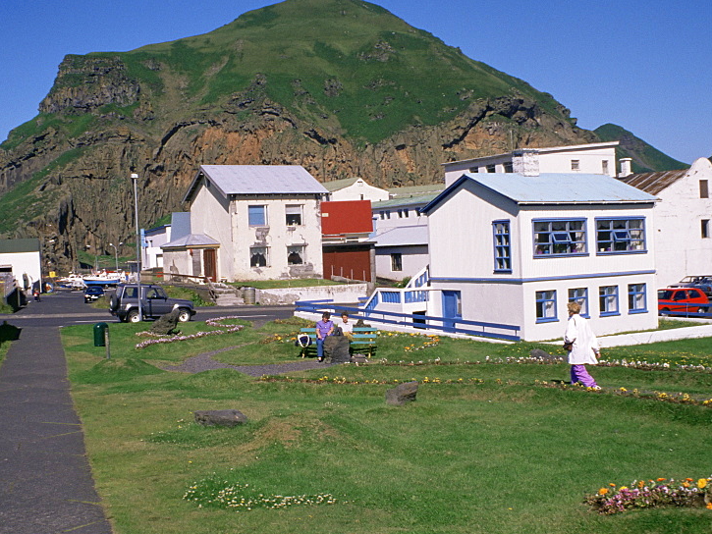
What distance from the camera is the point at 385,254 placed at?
238 ft

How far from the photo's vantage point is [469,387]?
19756mm

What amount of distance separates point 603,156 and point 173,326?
4434 centimetres

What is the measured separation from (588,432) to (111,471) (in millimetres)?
8212

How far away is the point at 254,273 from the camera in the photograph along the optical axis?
6572 cm

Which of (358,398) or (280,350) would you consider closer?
(358,398)

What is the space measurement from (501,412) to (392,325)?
1900 cm

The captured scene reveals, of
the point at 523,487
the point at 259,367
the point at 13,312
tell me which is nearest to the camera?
the point at 523,487

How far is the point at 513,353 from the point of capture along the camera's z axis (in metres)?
27.2

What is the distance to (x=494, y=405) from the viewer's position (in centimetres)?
1786

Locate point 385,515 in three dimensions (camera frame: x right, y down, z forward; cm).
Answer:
(37, 310, 1012)

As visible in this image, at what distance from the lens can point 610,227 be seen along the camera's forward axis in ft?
122

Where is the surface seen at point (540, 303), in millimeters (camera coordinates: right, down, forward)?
(7732, 1547, 34328)

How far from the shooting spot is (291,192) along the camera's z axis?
6717 centimetres

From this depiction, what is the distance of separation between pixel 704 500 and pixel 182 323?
33.4 metres

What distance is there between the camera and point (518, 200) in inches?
1332

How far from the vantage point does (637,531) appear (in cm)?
872

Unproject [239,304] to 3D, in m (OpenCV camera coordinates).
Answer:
(-8.21, 2.66, 56.89)

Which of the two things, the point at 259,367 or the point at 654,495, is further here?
the point at 259,367

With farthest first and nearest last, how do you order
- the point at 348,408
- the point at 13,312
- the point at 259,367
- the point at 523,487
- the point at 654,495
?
the point at 13,312, the point at 259,367, the point at 348,408, the point at 523,487, the point at 654,495

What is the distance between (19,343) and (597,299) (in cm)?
2538

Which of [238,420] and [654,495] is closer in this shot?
[654,495]

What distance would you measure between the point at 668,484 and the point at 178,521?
608cm
